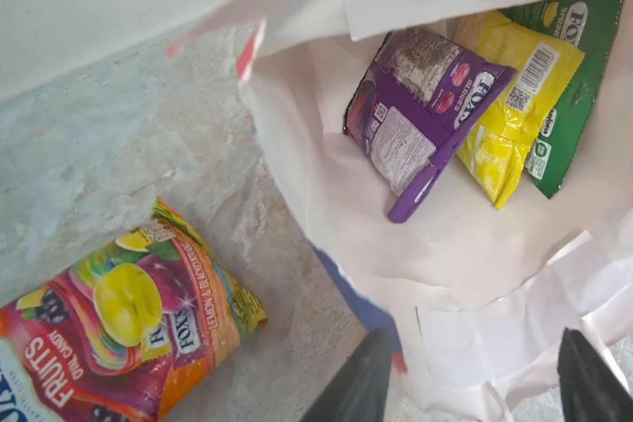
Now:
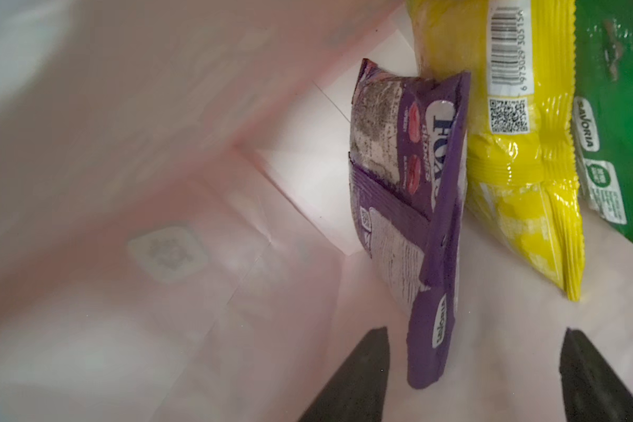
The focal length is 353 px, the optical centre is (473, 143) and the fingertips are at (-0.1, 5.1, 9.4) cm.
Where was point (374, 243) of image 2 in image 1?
[382, 130]
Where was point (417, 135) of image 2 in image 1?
[459, 82]
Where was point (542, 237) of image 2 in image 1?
[498, 169]
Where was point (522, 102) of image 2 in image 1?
[529, 96]
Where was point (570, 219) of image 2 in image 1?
[518, 165]
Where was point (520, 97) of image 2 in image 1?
[530, 93]
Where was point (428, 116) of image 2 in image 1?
[478, 77]
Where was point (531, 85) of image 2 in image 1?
[537, 91]
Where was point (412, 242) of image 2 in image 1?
[427, 138]
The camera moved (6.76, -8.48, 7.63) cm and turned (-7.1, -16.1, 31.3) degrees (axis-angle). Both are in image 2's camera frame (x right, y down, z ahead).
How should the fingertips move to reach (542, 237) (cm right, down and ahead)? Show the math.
Same point in image 1: (498, 169)
Lens distortion: small
Corrected for the turn = (498, 169) rotated by (7.1, 16.1, -31.3) degrees = (596, 82)
Parallax in y = 82 - 237 = -155 px
Pixels from centre = 82 - 143 = -61 px
Depth = (focal length * move down - pixels from centre * move ahead) / parallax = (353 * (-8.48) - (-61) * 7.63) / (-155) = (-2993.44 - (-465.43)) / (-155) = -2528.01 / (-155) = 16.3 cm
Right of the camera: about 3.2 cm
Down from the camera: about 4.1 cm
From the fingertips = (right, down, depth) - fingertips = (3.2, 4.1, 16.3) - (-0.1, 5.1, 9.4) = (3.3, -1.0, 6.9) cm
Would closing now pinch that exact spot? no
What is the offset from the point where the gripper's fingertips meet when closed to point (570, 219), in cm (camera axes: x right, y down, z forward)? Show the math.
Same point in image 1: (518, 165)
Lens distortion: small
Corrected for the turn = (518, 165) rotated by (7.1, 16.1, -31.3) degrees = (614, 66)
Parallax in y = 66 - 219 = -153 px
Pixels from centre = 66 - 143 = -77 px
Depth = (focal length * move down - pixels from centre * move ahead) / parallax = (353 * (-8.48) - (-77) * 7.63) / (-153) = (-2993.44 - (-587.51)) / (-153) = -2405.93 / (-153) = 15.7 cm
Right of the camera: about 4.4 cm
Down from the camera: about 3.2 cm
From the fingertips = (right, down, depth) - fingertips = (4.4, 3.2, 15.7) - (-0.1, 5.1, 9.4) = (4.5, -1.9, 6.3) cm
Would closing now pinch that exact spot? no
